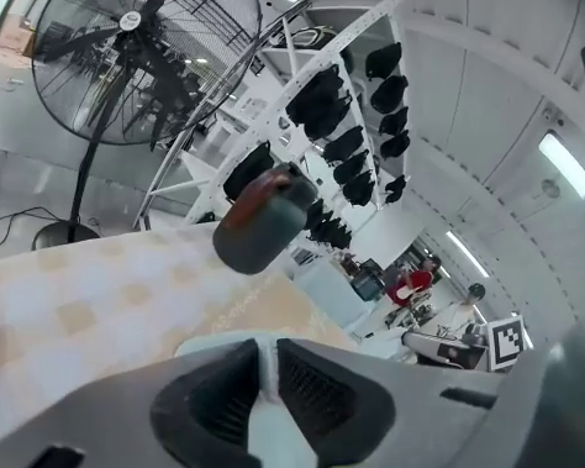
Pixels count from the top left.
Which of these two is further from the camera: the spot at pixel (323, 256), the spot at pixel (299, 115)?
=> Probably the spot at pixel (323, 256).
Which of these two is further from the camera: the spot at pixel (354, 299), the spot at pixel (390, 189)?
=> Probably the spot at pixel (390, 189).
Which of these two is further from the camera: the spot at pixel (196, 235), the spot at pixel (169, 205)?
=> Probably the spot at pixel (169, 205).
